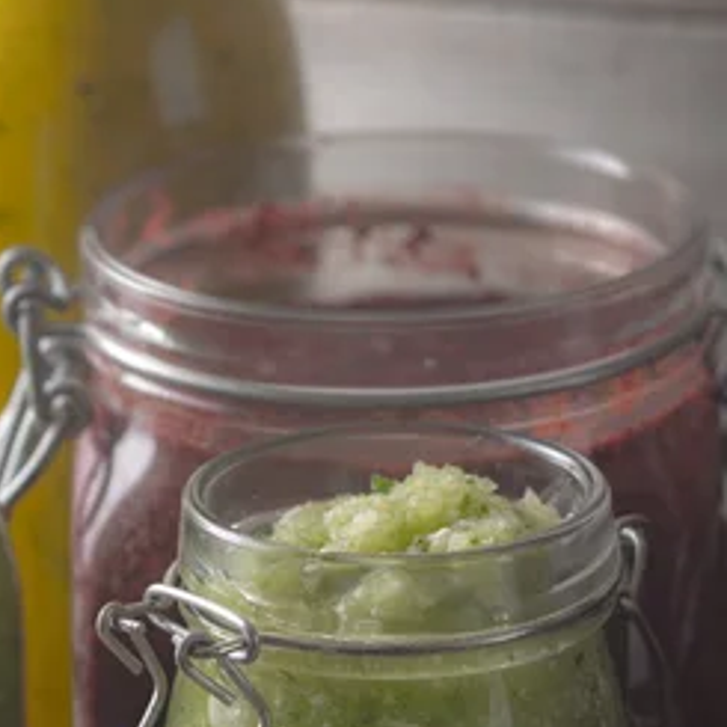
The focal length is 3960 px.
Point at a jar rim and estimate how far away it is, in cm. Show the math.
Pixel: (431, 313)
Edge pixels: (81, 247), (704, 218)
Size in the image = √((704 - 81)² + (247 - 218)²) = 624 px
True size ≈ 10.7 cm
Distance = focal length · true size / size in the image = 3960 · 10.7 / 624 = 67.9 cm
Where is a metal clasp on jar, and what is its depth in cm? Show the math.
Pixel: (40, 375)
Edge pixels: (10, 508), (43, 253)
Size in the image = √((43 - 10)² + (508 - 253)²) = 257 px
True size ≈ 4.6 cm
Distance = focal length · true size / size in the image = 3960 · 4.6 / 257 = 70.9 cm
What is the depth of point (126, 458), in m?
0.681
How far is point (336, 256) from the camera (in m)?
0.728
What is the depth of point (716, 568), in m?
0.686
